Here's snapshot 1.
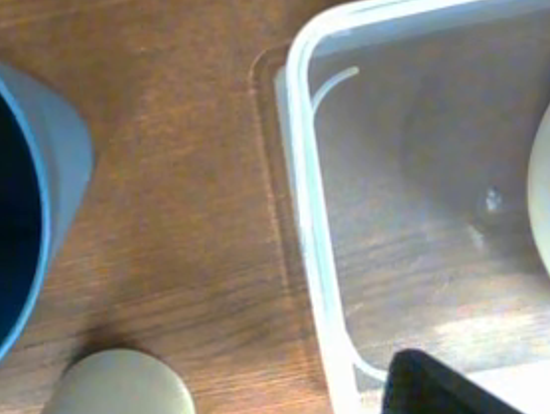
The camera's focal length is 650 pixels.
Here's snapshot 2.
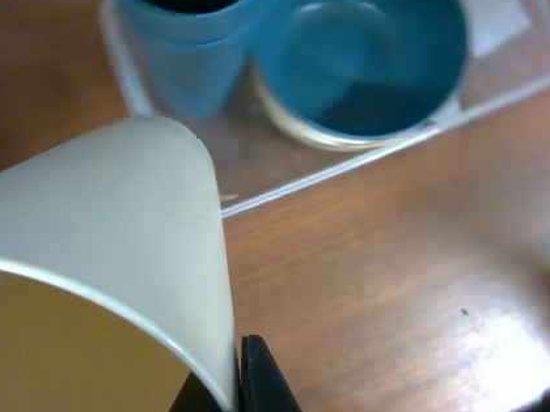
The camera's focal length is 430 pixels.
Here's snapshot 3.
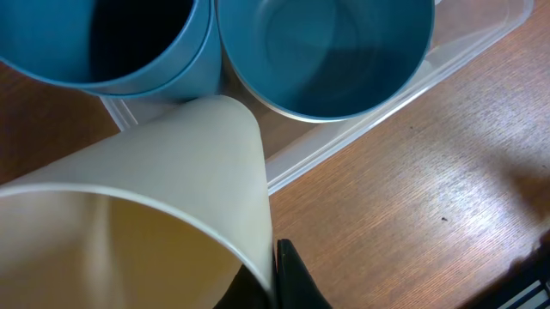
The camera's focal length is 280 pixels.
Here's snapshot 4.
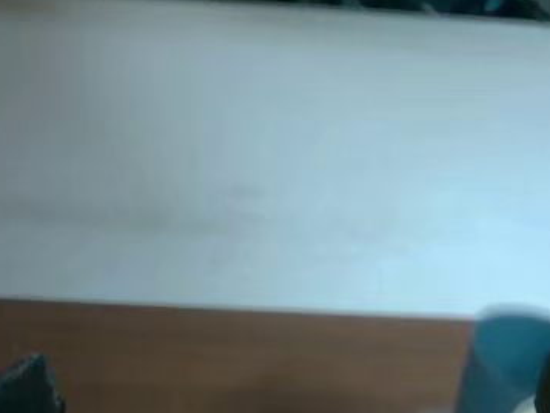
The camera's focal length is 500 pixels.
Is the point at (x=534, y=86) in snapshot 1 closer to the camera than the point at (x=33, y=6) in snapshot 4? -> Yes
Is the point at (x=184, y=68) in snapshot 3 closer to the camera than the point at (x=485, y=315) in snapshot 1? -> Yes
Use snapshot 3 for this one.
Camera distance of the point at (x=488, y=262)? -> 32.8 centimetres
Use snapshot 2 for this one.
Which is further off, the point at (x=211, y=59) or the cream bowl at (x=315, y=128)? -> The cream bowl at (x=315, y=128)
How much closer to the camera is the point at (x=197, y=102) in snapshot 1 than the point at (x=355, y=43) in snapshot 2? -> 10.2 centimetres
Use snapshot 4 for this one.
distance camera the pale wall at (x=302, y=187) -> 62.6 centimetres
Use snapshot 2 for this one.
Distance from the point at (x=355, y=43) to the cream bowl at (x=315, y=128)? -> 12.9 centimetres
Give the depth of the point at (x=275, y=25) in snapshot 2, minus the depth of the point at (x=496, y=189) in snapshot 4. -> -25.7 centimetres
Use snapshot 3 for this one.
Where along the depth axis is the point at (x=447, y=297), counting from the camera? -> 32.8 centimetres
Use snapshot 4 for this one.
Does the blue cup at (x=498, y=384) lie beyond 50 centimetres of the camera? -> No
